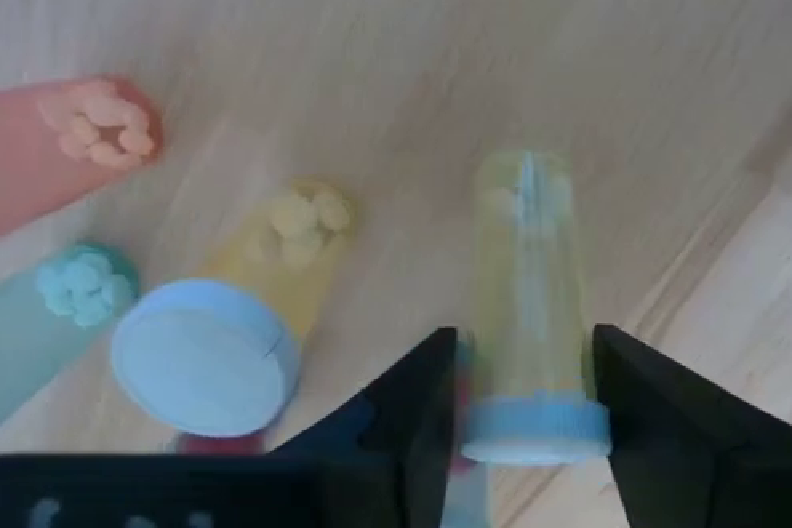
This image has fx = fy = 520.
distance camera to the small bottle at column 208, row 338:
0.074 metres
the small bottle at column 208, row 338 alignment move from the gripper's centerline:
0.049 metres to the left and 0.019 metres up
